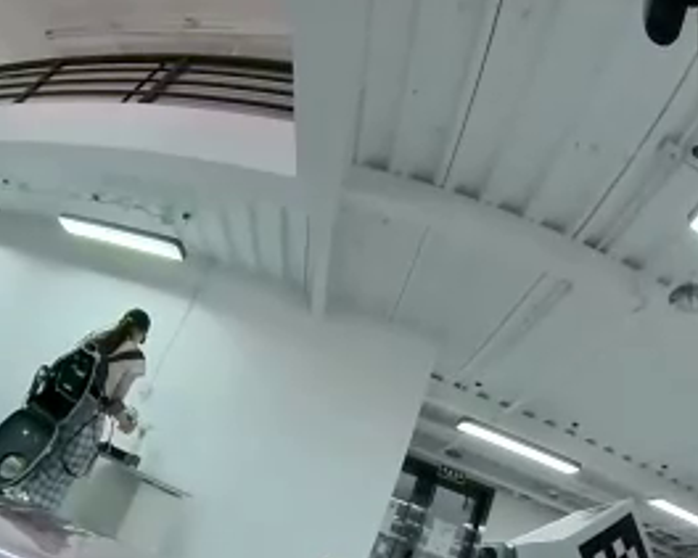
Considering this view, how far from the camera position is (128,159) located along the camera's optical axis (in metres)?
2.265

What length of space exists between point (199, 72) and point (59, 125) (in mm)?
1123

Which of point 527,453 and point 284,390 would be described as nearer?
point 284,390

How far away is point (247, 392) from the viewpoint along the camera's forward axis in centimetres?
272.8

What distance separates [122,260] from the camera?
329.4 cm

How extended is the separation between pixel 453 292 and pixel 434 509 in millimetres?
3591

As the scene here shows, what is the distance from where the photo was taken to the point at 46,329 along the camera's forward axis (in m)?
2.812

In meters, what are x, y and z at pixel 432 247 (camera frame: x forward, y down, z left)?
(2.548, -0.197, -0.502)

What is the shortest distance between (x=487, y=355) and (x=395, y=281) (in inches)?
40.32

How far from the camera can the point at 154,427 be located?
2.467 meters

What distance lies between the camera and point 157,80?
2910mm

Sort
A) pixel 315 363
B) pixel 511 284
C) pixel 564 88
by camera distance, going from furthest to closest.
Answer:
pixel 315 363, pixel 511 284, pixel 564 88

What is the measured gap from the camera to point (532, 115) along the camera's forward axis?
5.779 ft

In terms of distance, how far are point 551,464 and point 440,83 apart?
3.114 meters

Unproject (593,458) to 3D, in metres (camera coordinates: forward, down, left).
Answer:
(3.667, 1.619, -2.564)

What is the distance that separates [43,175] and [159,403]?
7.457ft

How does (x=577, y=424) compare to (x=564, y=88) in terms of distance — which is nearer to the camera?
(x=564, y=88)

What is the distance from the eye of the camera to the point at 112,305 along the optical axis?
3.017 metres

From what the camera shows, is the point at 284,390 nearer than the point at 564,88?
No

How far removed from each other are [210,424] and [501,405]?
8.983 feet

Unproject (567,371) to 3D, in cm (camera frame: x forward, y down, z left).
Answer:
(299.2, 61.8, -169.2)

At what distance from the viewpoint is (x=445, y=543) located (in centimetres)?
461.1

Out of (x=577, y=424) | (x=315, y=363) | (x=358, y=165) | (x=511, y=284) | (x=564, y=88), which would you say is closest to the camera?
(x=564, y=88)
